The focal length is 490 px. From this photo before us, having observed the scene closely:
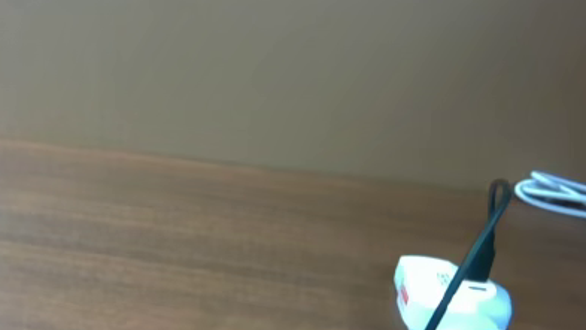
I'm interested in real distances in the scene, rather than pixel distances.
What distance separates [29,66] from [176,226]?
30.4cm

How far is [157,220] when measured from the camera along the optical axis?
1.568ft

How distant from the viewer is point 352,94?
0.60m

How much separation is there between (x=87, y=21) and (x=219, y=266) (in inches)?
13.61

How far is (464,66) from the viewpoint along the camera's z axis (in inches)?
23.39

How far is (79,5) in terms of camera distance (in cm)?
54.9

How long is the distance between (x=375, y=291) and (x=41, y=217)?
1.071 ft

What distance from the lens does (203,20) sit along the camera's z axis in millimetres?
562

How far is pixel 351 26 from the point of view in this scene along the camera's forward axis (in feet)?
1.87

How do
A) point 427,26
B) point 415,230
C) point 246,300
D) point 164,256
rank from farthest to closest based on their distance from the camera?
point 427,26 → point 415,230 → point 164,256 → point 246,300

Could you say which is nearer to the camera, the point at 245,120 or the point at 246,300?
the point at 246,300

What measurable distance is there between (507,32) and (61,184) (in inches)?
20.69

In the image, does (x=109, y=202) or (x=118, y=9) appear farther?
(x=118, y=9)

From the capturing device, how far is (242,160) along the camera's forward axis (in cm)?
63.3

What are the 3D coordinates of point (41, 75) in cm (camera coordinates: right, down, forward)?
(-32.1, -11.5, 58.0)

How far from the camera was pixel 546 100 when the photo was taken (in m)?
0.61

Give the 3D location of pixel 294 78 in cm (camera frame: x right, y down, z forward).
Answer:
(-0.1, -10.3, 59.3)

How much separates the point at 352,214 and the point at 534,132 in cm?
25.1

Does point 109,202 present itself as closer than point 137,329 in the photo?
No

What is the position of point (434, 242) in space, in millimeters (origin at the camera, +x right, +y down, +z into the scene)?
(142, 80, 519)

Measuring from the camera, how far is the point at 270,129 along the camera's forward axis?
2.026 ft

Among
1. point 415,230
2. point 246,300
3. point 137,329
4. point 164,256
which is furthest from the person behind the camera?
point 415,230

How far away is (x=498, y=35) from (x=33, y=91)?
561mm
